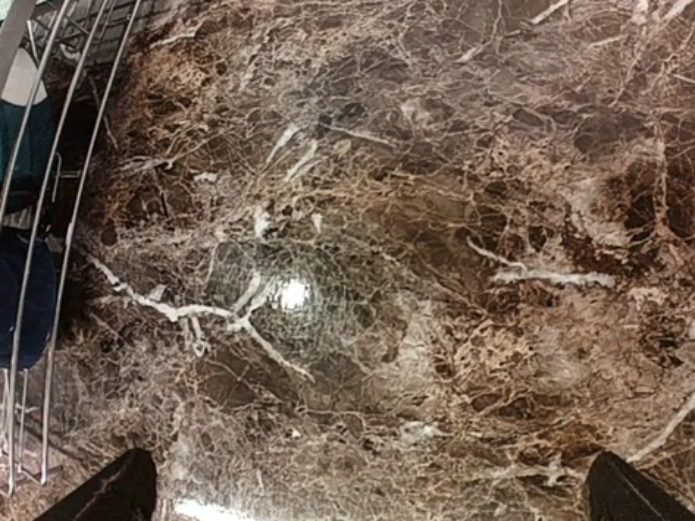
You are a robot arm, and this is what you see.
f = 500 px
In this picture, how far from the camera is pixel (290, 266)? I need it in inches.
I'd estimate 9.1 inches.
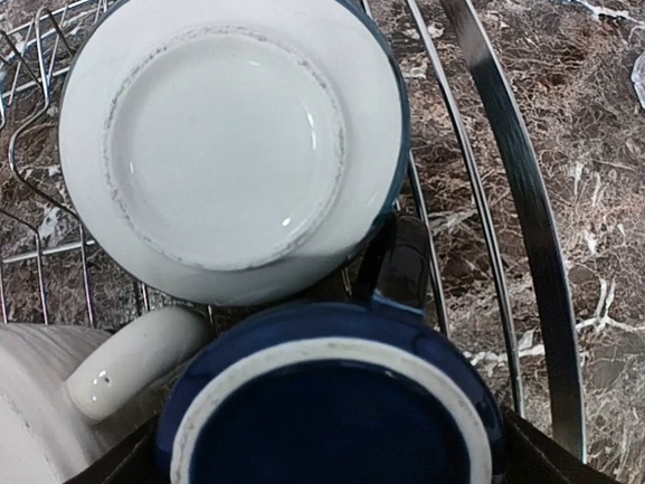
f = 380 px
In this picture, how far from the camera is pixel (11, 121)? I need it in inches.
I'd estimate 7.8 inches.
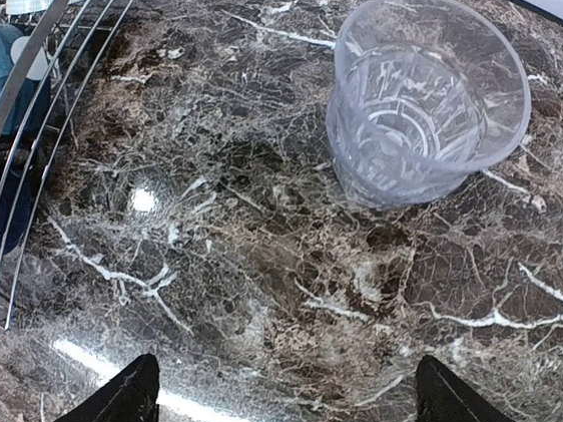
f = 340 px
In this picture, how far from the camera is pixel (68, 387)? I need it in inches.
I'd estimate 9.8 inches.
